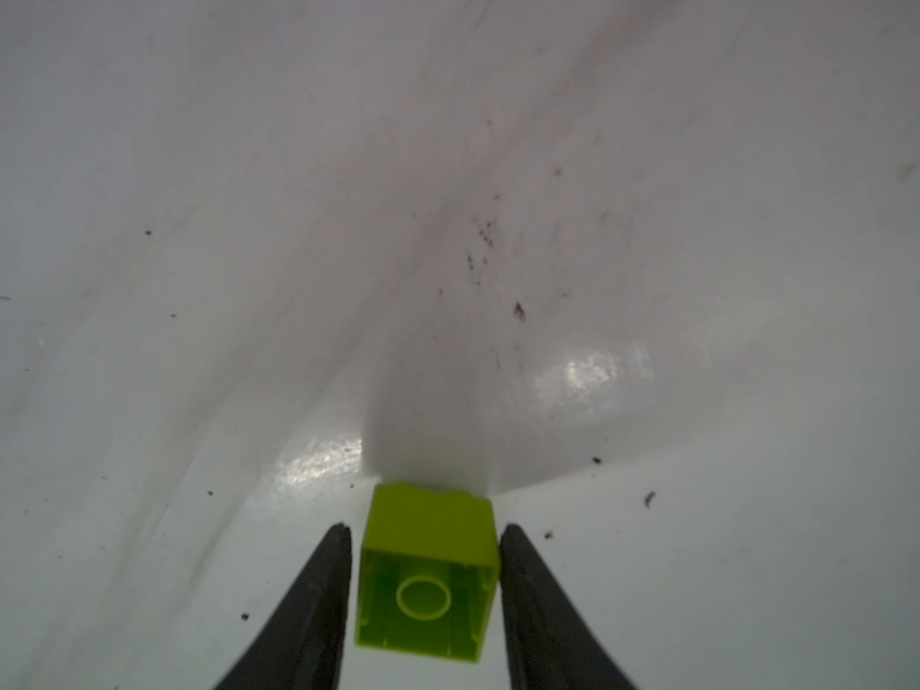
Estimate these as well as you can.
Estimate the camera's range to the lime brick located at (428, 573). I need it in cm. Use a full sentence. The distance from the camera to the lime brick located at (428, 573) is 8.8 cm.
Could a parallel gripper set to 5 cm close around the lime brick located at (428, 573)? yes
